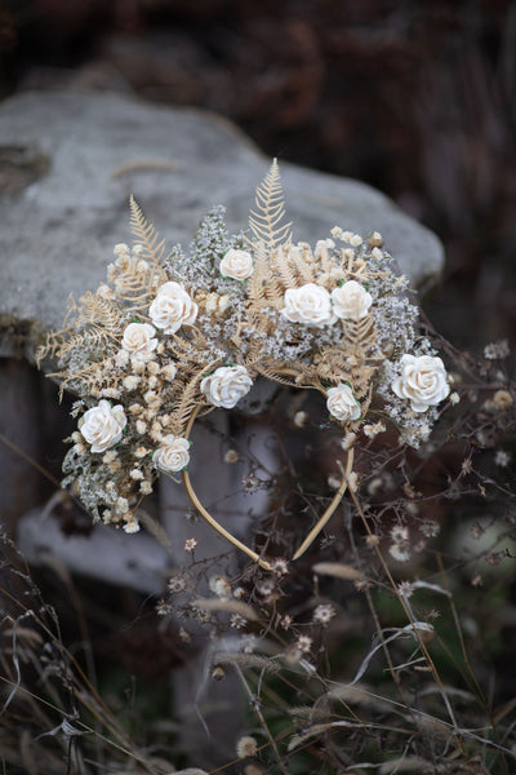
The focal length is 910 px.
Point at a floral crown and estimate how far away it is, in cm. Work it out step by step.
Location: (232, 344)
Opposite edges: (62, 390), (410, 305)
Span in the image = √((410 - 62)² + (390 - 305)²) = 358 px
Actual span ≈ 27.8 cm
Distance = focal length · actual span / span in the image = 910 · 27.8 / 358 = 70.7 cm
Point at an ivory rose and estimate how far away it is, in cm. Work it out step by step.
Location: (422, 381)
Opposite edges: (410, 355), (431, 406)
Span in the image = √((431 - 410)² + (406 - 355)²) = 55 px
Actual span ≈ 4.1 cm
Distance = focal length · actual span / span in the image = 910 · 4.1 / 55 = 67.8 cm
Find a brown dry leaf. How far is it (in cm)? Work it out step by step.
Location: (337, 570)
Opposite edges: (312, 566), (361, 575)
Span in the image = √((361 - 312)² + (575 - 566)²) = 50 px
Actual span ≈ 3.8 cm
Distance = focal length · actual span / span in the image = 910 · 3.8 / 50 = 69.2 cm
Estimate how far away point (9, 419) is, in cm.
95.8
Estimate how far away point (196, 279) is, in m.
0.720
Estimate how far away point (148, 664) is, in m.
0.936
